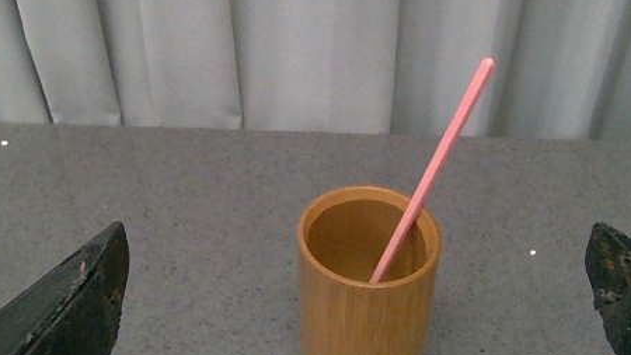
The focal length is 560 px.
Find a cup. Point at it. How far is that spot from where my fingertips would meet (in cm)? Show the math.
Where the fingertips would meet: pixel (344, 237), depth ≈ 10.0 cm
Cup: pixel (363, 330), depth ≈ 30.1 cm
Ahead = object depth − fingertip depth = 30.1 − 10.0 = 20.1 cm
Right of the fingertips ≈ 2.6 cm
Down from the fingertips ≈ 9.6 cm
Straight-line distance = √(ahead² + right² + down²) = √(20.1² + 2.6² + 9.6²) = 22.4 cm
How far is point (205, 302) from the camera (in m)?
0.433
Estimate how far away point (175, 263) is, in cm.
46.9
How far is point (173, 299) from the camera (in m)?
0.436
